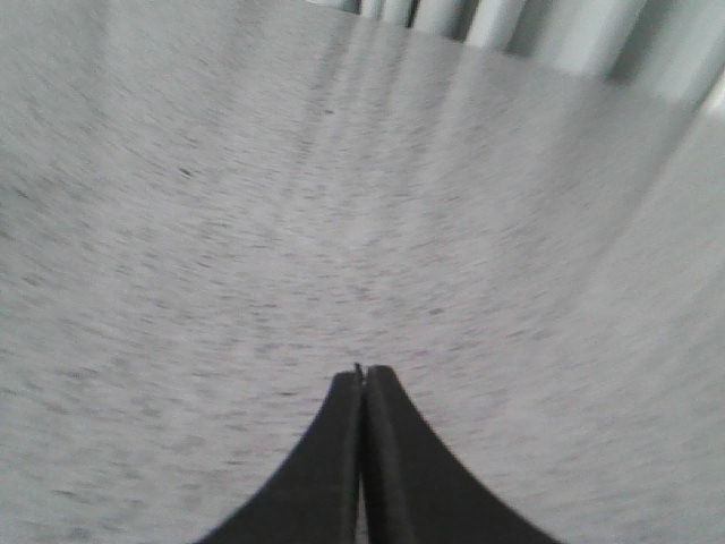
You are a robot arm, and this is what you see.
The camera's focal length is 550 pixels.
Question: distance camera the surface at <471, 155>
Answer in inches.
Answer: 13.5 in

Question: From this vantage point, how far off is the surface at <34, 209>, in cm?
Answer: 20.3 cm

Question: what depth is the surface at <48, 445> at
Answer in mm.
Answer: 134 mm

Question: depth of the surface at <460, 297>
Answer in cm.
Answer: 22.4 cm

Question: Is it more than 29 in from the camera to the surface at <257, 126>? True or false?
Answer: False

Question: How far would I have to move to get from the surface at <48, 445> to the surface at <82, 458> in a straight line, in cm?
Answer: 0.9 cm

